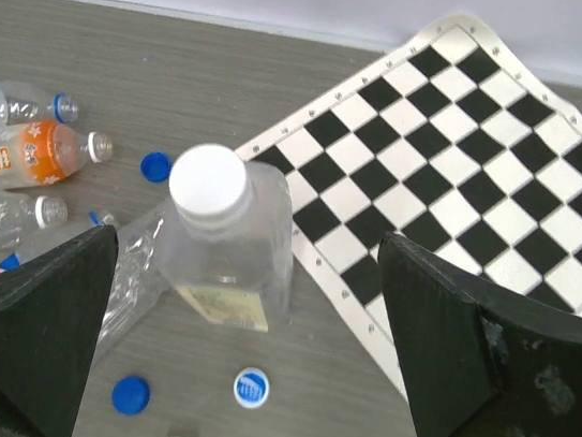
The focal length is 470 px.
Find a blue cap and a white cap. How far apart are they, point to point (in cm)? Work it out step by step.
Blue cap: at (132, 388), depth ≈ 39.0 cm
White cap: at (208, 178), depth ≈ 22.6 cm
Gap across the image ≈ 19.1 cm
Depth gap = 39.0 - 22.6 = 16.4 cm
Distance = √(gap across the image² + depth gap²) = √(19.1² + 16.4²) = 25.2 cm
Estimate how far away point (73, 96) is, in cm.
53.7
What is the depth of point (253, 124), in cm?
50.4
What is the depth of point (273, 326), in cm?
41.0
